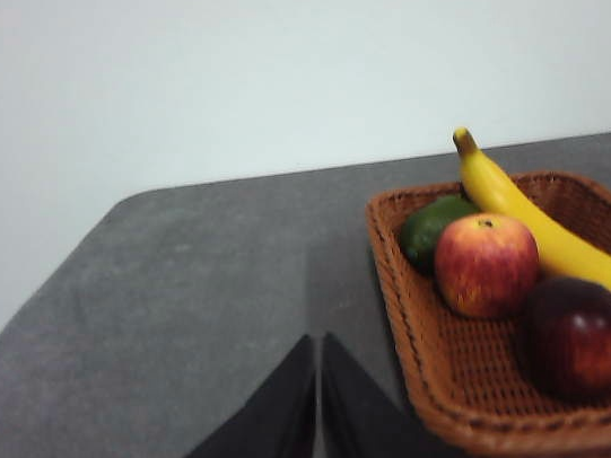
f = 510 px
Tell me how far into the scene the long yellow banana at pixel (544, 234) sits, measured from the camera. Close to 37.4cm.
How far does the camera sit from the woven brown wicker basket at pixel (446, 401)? Roughly 23.2cm.
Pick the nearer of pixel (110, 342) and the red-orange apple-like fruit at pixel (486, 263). The red-orange apple-like fruit at pixel (486, 263) sits closer.
